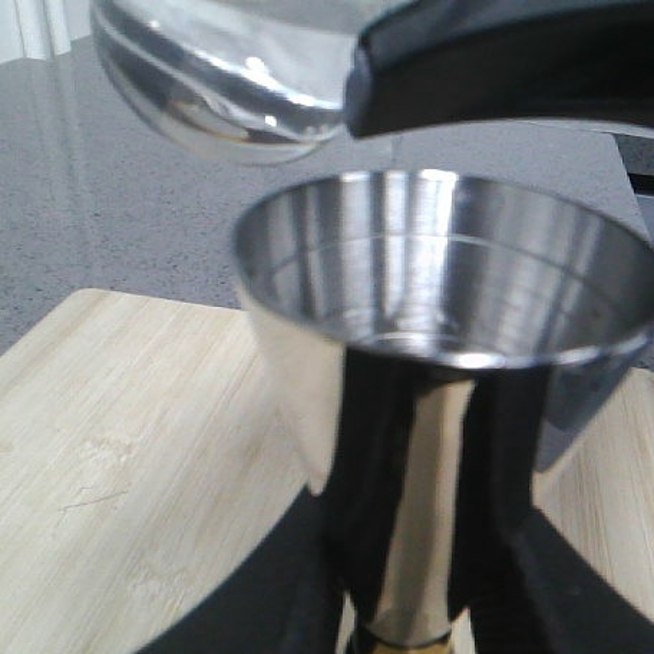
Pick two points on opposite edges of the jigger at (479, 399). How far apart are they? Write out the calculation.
True size ~ 3.7 cm
Edges: (299, 452), (638, 354)
Size in pixels = sqrt((638 - 299)**2 + (452 - 354)**2) = 353 px
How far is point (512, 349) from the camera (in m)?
0.095
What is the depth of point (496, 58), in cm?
9.1
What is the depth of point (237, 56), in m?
0.103
